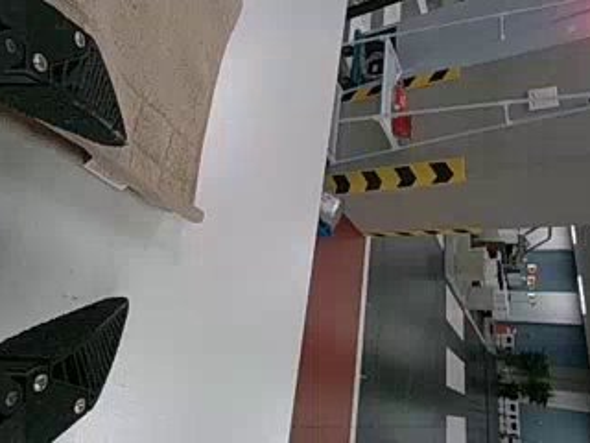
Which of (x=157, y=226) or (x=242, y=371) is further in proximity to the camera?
(x=242, y=371)

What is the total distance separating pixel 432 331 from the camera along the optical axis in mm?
5238

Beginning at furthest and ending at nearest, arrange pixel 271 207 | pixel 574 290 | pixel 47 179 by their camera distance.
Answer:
pixel 574 290 > pixel 271 207 > pixel 47 179

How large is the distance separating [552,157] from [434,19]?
1236 millimetres

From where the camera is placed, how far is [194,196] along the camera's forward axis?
293 millimetres

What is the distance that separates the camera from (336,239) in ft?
9.008

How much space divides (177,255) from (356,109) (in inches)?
95.75

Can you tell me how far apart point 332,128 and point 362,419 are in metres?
2.085

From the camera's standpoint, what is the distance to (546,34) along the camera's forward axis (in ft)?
6.964

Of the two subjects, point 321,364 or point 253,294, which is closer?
point 253,294

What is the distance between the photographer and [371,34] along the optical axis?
2809 mm

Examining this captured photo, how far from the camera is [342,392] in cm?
266.9

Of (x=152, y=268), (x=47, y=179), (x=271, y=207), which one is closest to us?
(x=47, y=179)

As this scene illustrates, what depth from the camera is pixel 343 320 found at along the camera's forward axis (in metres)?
2.782

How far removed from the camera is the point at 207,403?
30.2 cm

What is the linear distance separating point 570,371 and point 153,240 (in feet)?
49.143

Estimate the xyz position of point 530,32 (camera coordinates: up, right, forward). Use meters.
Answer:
(0.998, 1.236, 2.153)

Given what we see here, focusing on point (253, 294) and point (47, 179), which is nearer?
point (47, 179)

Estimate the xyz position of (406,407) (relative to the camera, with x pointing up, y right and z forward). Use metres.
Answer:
(-1.807, 1.080, 3.949)

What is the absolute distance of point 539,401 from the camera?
12.193 m

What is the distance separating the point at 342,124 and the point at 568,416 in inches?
526.61

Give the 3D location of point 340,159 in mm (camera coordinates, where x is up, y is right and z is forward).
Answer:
(376, 270, 2454)

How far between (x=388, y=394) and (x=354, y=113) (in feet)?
7.873
